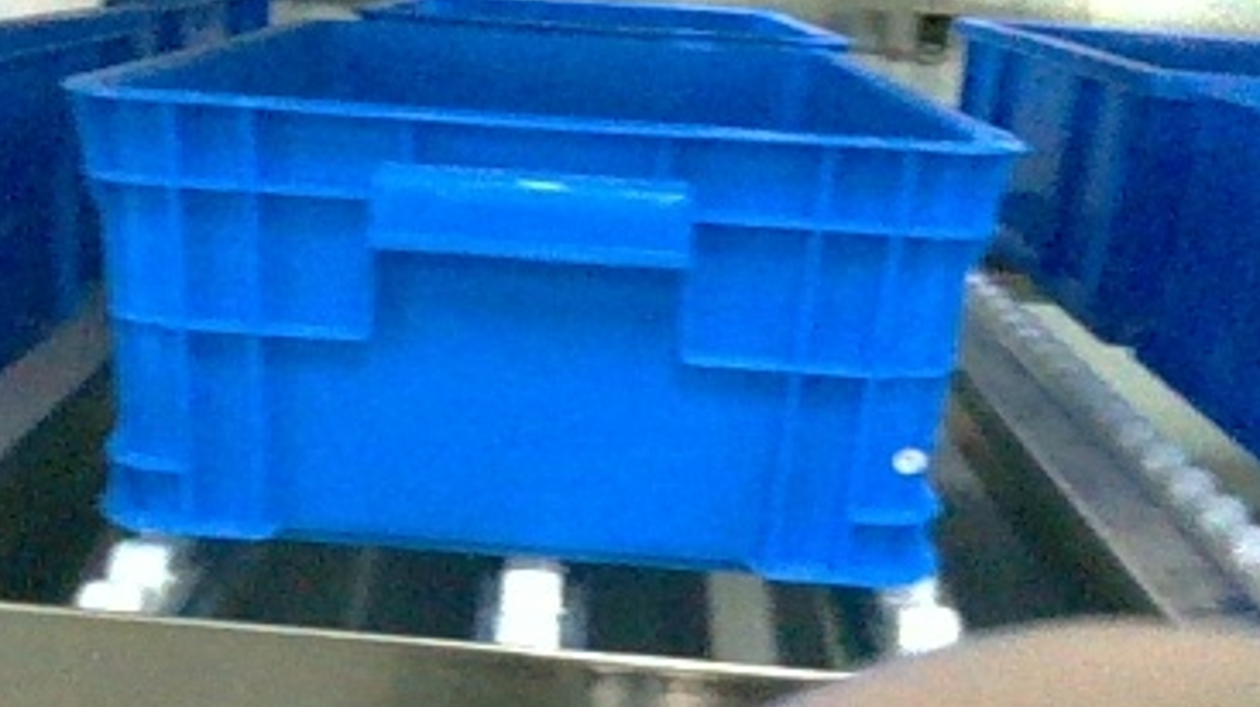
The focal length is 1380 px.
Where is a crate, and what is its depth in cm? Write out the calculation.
Pixel: (502, 290)
Edges: (112, 262), (954, 325)
Span in the image = sqrt((954 - 112)**2 + (325 - 262)**2) = 844 px
True span ~ 28.6 cm
Depth = focal length * true span / span in the image = 1380 * 28.6 / 844 = 46.8 cm
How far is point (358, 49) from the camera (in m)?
0.836
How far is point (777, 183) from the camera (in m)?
0.439
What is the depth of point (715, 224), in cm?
44.6
